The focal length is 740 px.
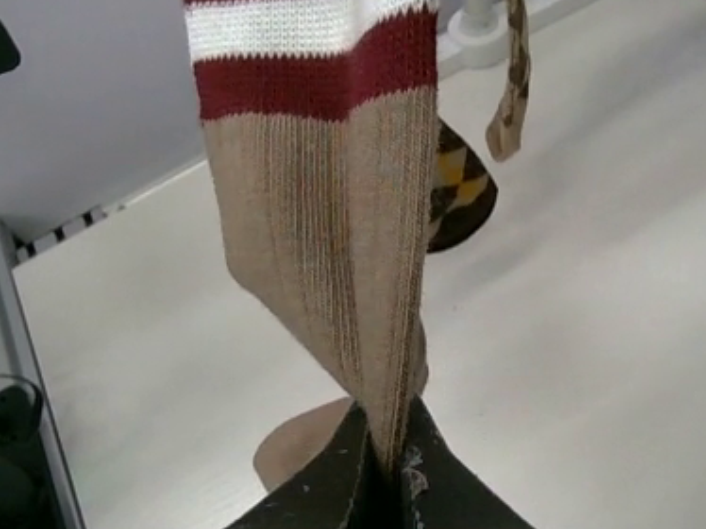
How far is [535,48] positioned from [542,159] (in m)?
0.137

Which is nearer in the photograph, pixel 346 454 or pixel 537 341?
pixel 346 454

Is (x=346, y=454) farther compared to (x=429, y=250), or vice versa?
(x=429, y=250)

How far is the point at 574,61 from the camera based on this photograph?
2.144 feet

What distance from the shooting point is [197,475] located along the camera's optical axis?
514mm

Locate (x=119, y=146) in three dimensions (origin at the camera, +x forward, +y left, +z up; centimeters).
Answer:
(73.7, 22.3, 11.3)

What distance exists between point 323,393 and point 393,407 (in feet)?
1.388

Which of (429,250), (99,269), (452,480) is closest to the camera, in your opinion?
(452,480)

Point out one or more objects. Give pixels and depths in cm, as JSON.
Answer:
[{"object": "cuff", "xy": [323, 208], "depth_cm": 12.4}]

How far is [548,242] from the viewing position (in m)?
0.551

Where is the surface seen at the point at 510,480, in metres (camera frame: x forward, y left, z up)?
(0.455, -0.100, -0.137)

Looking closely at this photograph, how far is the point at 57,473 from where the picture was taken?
0.541 meters

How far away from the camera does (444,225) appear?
1.866 ft

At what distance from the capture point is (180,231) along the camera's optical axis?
0.654 meters

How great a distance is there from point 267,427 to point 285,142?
41.9 cm

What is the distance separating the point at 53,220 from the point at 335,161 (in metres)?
0.703

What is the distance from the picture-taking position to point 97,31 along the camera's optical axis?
653mm

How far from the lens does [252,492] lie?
496 millimetres
